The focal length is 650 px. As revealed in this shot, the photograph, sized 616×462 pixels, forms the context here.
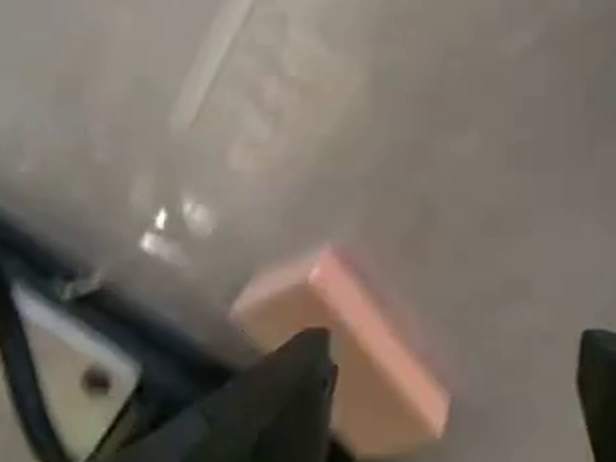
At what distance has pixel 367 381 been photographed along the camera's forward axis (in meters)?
0.172

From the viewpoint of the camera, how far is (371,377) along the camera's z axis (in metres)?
0.171

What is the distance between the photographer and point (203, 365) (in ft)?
0.666

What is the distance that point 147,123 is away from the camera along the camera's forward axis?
0.169 m

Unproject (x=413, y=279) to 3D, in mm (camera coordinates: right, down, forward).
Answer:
(28, 13, 169)

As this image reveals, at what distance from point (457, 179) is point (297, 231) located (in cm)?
4.6

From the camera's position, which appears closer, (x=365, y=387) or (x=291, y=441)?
(x=291, y=441)

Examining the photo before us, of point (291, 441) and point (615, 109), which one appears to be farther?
point (615, 109)

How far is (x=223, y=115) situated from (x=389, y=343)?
0.241 ft

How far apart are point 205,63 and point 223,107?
11 mm

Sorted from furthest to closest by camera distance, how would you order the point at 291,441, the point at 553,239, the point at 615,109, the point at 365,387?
1. the point at 365,387
2. the point at 553,239
3. the point at 615,109
4. the point at 291,441

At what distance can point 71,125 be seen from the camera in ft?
0.584

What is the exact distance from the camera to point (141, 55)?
0.159m

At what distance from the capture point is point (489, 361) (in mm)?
175

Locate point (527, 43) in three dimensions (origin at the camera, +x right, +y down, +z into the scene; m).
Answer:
(0.044, -0.038, 0.127)

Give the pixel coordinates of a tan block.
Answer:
(343, 349)

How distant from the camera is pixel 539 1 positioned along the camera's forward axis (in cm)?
12.2

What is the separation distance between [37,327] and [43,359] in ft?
0.039
